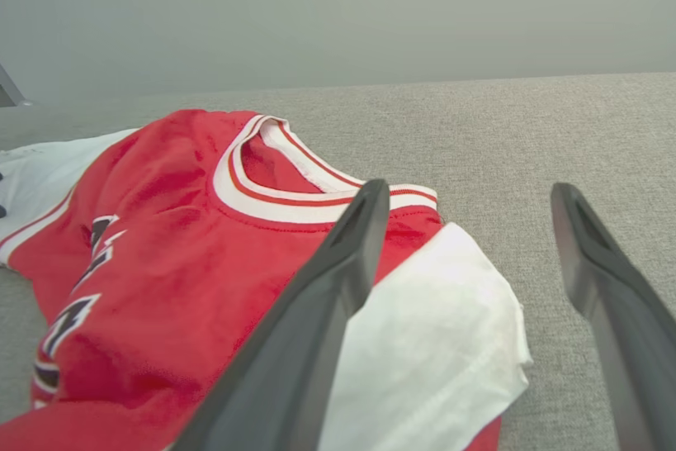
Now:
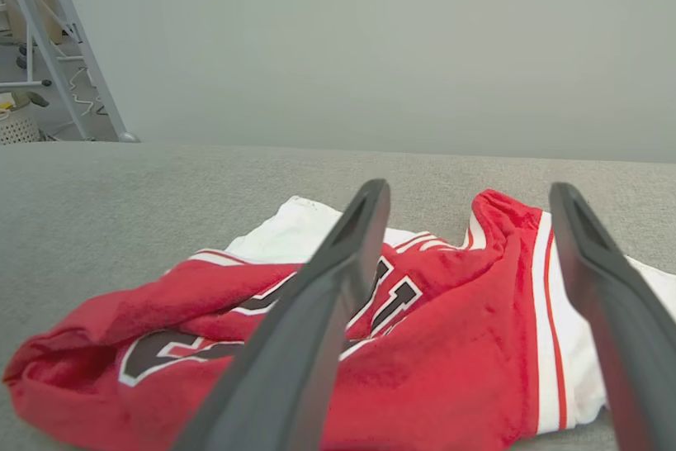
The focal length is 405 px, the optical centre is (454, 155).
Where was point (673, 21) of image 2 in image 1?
out of view
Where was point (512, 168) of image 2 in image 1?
[463, 90]
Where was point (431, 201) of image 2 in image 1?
[366, 133]
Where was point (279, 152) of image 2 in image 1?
[184, 97]
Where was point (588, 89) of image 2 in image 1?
[547, 0]
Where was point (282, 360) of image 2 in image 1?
on the gripper
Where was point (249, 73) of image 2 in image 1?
[153, 14]
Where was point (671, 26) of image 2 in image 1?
out of view
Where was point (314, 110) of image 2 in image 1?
[237, 51]
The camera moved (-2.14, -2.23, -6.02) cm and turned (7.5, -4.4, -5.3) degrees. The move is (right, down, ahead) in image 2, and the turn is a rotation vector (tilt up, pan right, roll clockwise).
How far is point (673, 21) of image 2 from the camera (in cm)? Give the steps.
Match in image 1: out of view, so can't triangulate
Estimated depth ≈ 54.7 cm
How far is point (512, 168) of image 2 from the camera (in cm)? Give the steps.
Match in image 1: (463, 90)
Lens distortion: small
With the camera's turn undone = (463, 90) rotated by (-7.5, 4.4, 5.3) degrees = (497, 146)
Parallax in y = 146 − 168 = -22 px
Pixels from centre = 146 − 155 = -9 px
Depth = (focal length × move down − pixels from centre × move ahead) / parallax = (405 × (-2.23) − (-9) × (-6.02)) / (-22) = (-903.15 − 54.18) / (-22) = -957.33 / (-22) = 43.5 cm
